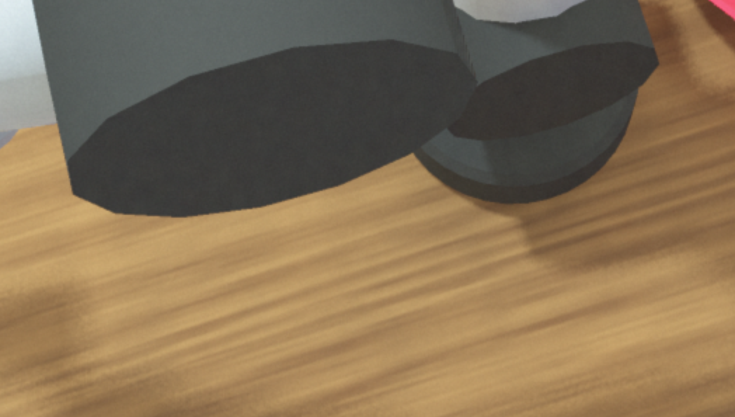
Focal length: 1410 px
Of the spot at (581, 347) and the spot at (493, 35), the shallower in depth is the spot at (493, 35).
Of the spot at (136, 208) and the spot at (239, 48), the shallower in depth is the spot at (239, 48).
Of the spot at (516, 59) and the spot at (601, 115), the shallower in depth is the spot at (516, 59).
The z-distance from the camera to the spot at (570, 131) is 23.4 inches.
